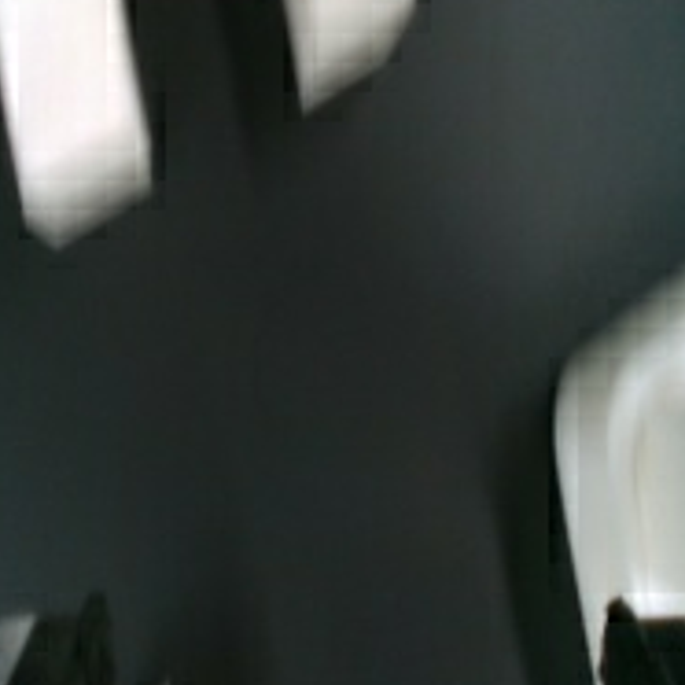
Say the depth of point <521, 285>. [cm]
Close to 20.7 centimetres.
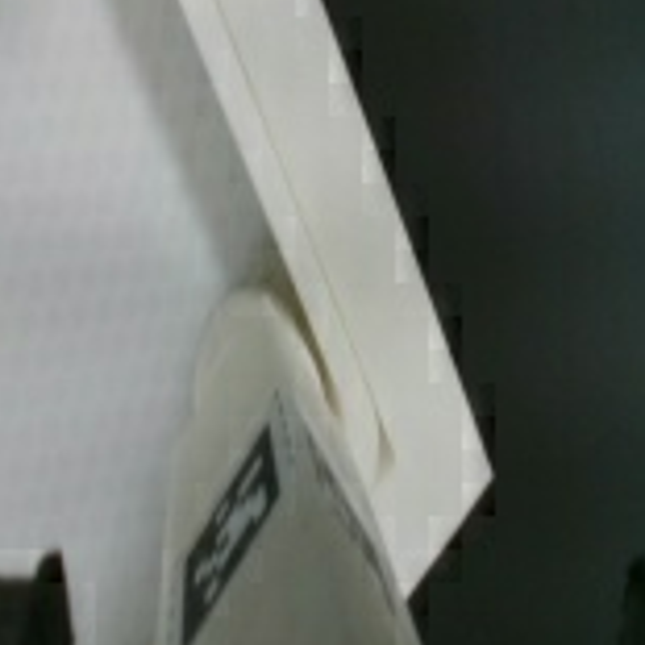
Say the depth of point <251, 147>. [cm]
Close to 15.6 centimetres.
